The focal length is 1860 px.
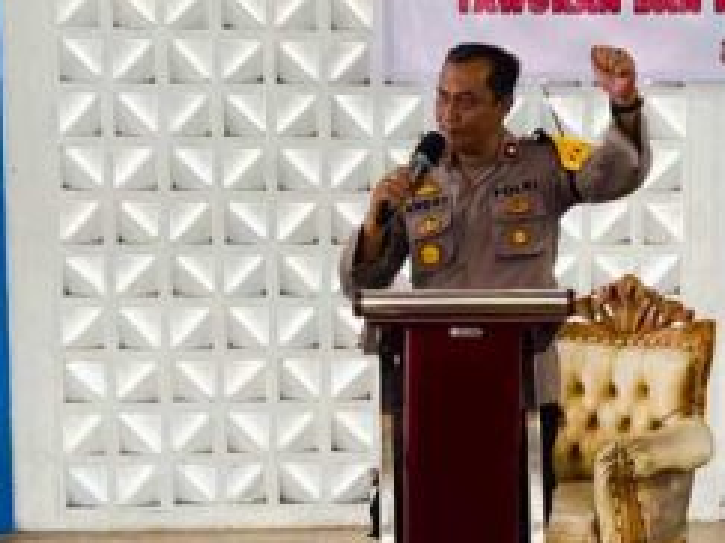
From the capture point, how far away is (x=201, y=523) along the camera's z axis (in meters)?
7.23

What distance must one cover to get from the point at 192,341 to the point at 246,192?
61 centimetres

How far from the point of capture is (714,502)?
23.8 feet

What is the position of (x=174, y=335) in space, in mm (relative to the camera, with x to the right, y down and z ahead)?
(-721, 250, 7238)

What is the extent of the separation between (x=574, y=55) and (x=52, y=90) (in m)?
1.99

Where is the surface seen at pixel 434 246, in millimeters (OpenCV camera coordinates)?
(172, -60, 4440)

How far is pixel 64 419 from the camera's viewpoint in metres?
7.21

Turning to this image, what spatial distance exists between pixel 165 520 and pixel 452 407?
352 centimetres

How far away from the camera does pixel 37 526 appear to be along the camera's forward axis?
721cm

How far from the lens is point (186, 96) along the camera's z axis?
23.6 ft

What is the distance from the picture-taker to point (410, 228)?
4399mm

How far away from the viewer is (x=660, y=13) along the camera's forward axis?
7.17 m

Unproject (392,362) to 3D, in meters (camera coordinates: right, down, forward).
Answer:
(0.06, 0.20, 4.00)

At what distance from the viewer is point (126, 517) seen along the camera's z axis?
23.7 feet

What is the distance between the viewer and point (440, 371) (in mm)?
3903

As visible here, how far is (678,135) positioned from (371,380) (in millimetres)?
1536

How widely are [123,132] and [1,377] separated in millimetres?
1039

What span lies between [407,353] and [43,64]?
3.61 metres
